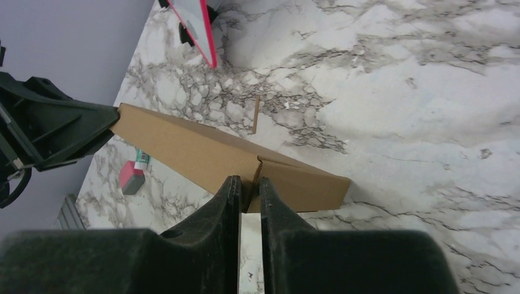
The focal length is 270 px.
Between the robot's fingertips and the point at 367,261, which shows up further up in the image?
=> the robot's fingertips
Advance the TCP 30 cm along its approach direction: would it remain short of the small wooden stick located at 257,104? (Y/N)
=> N
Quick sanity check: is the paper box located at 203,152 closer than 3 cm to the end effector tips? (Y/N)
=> N
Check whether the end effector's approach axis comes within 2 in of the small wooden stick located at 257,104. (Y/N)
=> N
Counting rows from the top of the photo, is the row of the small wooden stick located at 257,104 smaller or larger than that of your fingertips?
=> smaller
